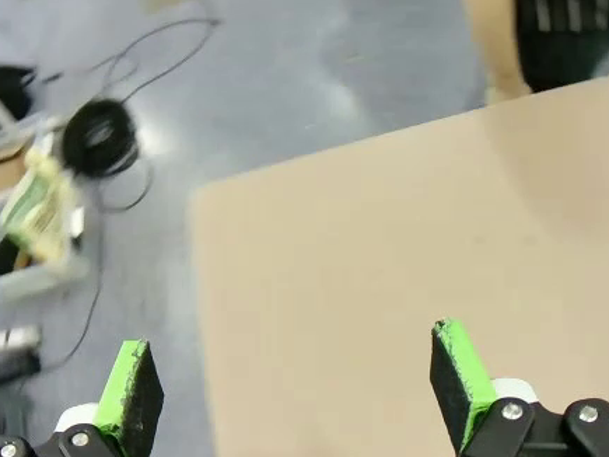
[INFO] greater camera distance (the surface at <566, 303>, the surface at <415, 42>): The surface at <415, 42>
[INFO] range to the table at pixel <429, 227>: 55.1 cm
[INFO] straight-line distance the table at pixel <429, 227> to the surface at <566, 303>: 17.3 cm
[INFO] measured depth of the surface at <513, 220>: 53.3 cm
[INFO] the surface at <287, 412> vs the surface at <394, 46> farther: The surface at <394, 46>
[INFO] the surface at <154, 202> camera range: 178.4 cm
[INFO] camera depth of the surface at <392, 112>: 174.7 cm
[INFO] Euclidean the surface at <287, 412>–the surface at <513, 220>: 31.9 cm
